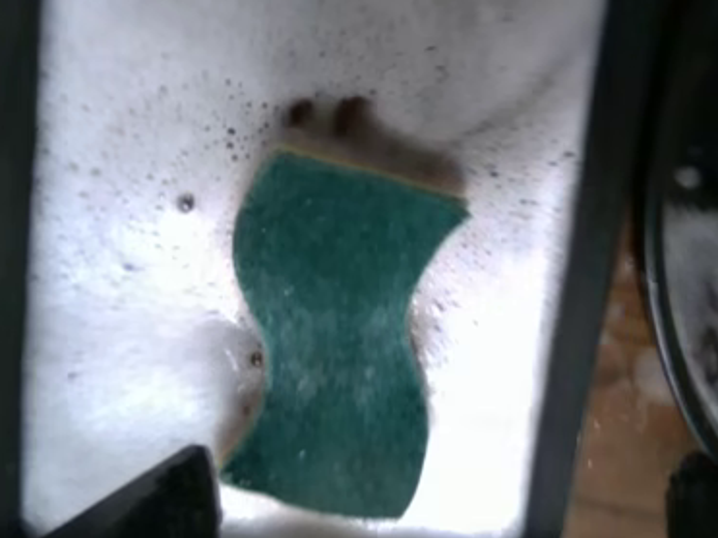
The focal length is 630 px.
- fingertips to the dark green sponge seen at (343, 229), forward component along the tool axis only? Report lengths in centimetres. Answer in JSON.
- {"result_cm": 11.1}
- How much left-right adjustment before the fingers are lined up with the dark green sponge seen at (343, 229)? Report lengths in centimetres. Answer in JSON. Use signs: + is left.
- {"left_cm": 3.1}
